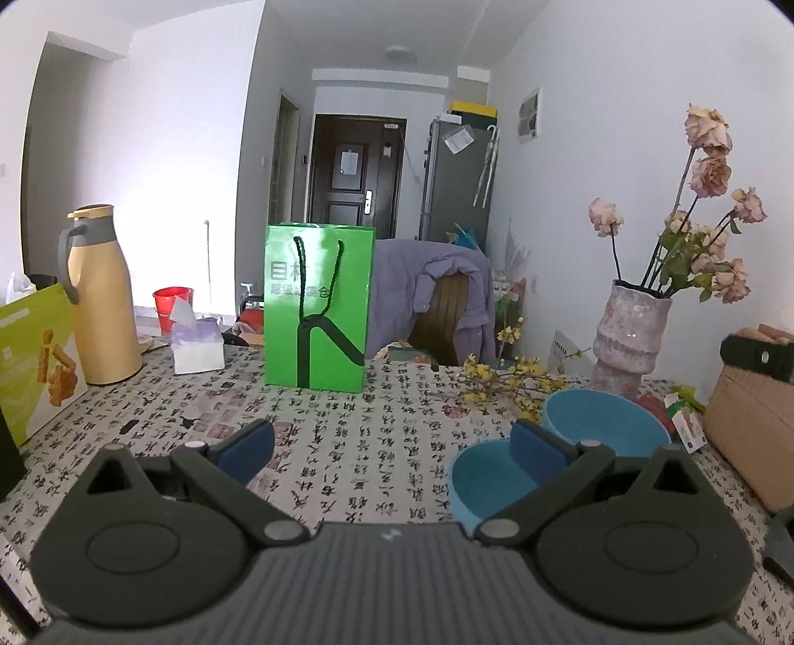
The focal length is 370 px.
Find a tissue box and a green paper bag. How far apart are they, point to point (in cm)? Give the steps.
Tissue box: pixel (197, 346), depth ≈ 64.3 cm
Green paper bag: pixel (318, 267), depth ≈ 59.8 cm
Difference in the image plane ≈ 28.6 cm
Depth difference = 64.3 - 59.8 = 4.5 cm
Distance = √(difference in the image plane² + depth difference²) = √(28.6² + 4.5²) = 29.0 cm
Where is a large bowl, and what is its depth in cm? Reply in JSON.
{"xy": [577, 415], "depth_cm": 41.0}
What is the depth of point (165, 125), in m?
2.381
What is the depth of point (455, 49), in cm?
296.5
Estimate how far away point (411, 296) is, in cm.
133.3
